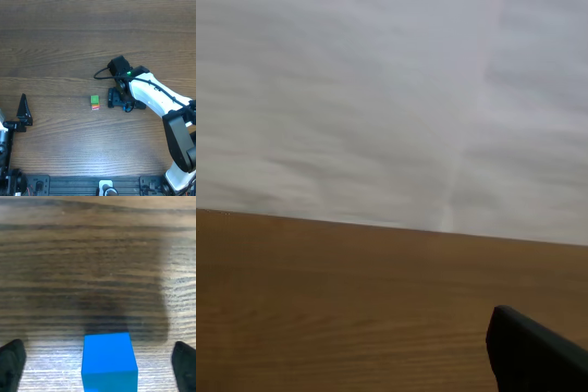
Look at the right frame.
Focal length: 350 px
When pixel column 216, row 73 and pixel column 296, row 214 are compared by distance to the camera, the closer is pixel column 216, row 73.
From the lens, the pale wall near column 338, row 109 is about 590 millimetres away.
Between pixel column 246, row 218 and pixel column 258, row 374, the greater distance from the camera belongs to pixel column 246, row 218.
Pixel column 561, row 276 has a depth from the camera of 661 millimetres.
